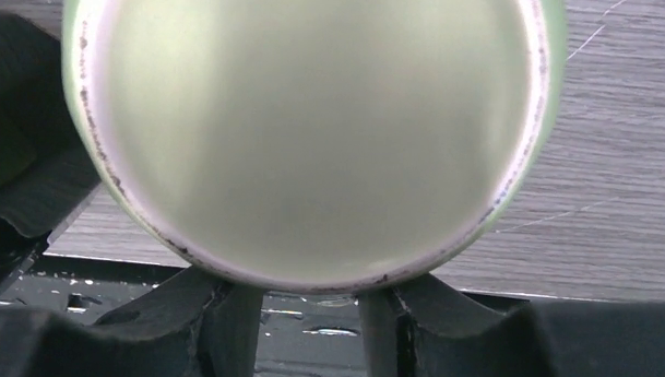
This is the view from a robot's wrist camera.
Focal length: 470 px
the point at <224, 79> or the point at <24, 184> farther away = the point at <24, 184>
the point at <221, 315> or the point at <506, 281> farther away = the point at <506, 281>
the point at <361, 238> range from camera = 89 mm
